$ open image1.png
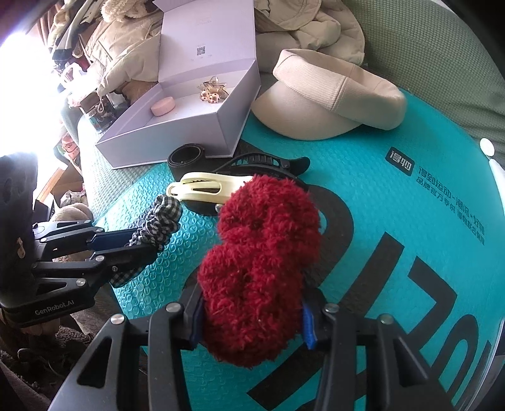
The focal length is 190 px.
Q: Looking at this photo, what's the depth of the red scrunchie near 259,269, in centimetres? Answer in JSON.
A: {"value_cm": 8.8}
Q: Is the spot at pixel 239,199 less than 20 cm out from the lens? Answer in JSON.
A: {"value": true}
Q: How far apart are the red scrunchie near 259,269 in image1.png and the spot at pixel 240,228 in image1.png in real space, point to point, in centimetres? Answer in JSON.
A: {"value_cm": 2.7}
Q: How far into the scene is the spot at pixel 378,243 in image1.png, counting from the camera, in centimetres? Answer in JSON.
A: {"value_cm": 14.1}
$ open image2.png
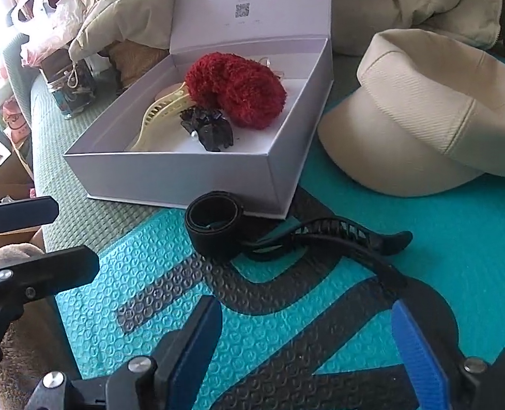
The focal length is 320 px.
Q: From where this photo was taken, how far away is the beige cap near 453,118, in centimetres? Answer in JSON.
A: {"value_cm": 17.1}
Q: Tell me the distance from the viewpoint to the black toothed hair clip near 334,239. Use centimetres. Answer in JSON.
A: {"value_cm": 19.4}
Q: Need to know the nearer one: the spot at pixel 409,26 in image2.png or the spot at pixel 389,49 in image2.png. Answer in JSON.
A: {"value": "spot at pixel 389,49 in image2.png"}
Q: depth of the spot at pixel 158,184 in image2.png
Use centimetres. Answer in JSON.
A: {"value_cm": 25.6}
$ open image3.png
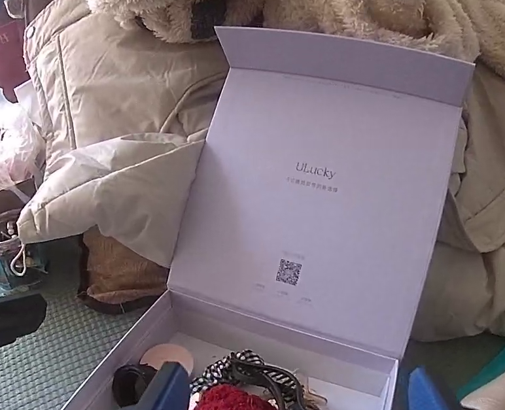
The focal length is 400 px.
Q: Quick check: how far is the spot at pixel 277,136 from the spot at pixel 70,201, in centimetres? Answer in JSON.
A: {"value_cm": 19.7}
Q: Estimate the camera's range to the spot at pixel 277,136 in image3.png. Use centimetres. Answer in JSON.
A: {"value_cm": 36.3}
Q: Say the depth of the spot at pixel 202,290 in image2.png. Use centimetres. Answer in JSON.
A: {"value_cm": 21.1}
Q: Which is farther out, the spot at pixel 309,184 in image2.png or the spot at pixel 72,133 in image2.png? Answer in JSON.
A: {"value": "spot at pixel 72,133 in image2.png"}
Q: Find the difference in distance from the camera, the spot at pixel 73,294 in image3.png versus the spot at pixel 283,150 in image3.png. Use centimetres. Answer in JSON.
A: {"value_cm": 7.9}
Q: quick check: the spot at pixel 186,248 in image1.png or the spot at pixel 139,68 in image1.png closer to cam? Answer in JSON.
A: {"value": "spot at pixel 186,248 in image1.png"}
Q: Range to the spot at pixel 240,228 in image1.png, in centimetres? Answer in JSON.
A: {"value_cm": 10.6}
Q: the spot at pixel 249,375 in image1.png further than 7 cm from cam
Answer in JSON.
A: {"value": true}
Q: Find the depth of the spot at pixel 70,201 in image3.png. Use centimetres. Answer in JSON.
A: {"value_cm": 33.9}
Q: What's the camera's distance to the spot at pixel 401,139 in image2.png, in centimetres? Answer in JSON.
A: {"value_cm": 21.0}
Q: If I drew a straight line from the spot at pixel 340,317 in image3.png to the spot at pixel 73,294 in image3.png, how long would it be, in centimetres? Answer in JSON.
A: {"value_cm": 31.3}
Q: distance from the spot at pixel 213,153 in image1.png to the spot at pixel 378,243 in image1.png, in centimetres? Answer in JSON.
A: {"value_cm": 19.5}
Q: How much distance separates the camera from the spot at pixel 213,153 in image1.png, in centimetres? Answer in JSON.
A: {"value_cm": 21.2}
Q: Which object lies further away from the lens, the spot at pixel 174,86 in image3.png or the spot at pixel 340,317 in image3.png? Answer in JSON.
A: {"value": "spot at pixel 174,86 in image3.png"}
